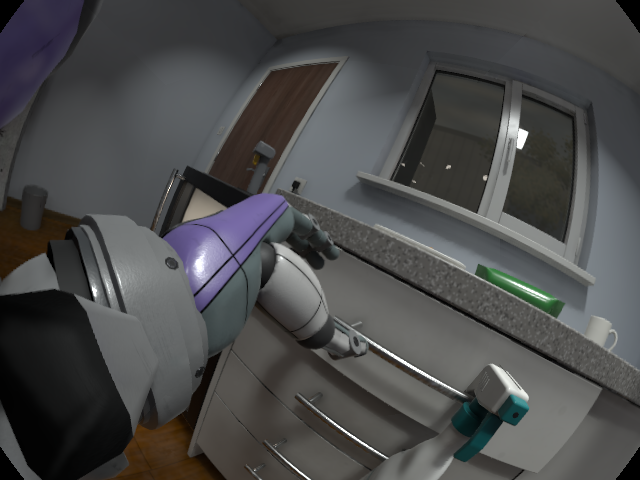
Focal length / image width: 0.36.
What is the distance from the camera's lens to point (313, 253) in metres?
0.209

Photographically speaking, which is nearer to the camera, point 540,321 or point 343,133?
point 540,321

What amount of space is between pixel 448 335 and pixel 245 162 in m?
1.564

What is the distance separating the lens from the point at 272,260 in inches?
3.53

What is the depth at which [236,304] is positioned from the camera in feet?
0.217

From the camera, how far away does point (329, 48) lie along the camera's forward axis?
1363 mm

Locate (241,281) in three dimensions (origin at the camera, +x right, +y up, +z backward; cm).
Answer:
(-2.5, -1.3, -6.8)

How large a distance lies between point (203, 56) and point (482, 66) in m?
2.219

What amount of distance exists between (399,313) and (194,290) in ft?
0.780

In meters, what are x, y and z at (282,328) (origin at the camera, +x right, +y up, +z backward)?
(-0.017, -0.041, -0.099)

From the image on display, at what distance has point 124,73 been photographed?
1.003 m

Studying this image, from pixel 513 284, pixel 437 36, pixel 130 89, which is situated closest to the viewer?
pixel 513 284

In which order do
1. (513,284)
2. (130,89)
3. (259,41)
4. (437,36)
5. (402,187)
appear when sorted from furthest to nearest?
1. (259,41)
2. (130,89)
3. (437,36)
4. (402,187)
5. (513,284)

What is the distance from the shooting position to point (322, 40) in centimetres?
144.2

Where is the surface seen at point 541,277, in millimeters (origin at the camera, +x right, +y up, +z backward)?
(802, -136, -547)

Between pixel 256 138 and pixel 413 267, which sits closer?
pixel 413 267

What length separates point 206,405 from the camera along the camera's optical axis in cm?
42.2

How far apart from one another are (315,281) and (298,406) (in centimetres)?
33.5

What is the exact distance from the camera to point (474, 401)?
5.05 inches

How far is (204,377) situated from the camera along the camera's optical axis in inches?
19.09

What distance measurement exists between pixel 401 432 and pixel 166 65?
2.493 metres

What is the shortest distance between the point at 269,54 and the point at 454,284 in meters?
2.653

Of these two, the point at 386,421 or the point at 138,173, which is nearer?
the point at 386,421
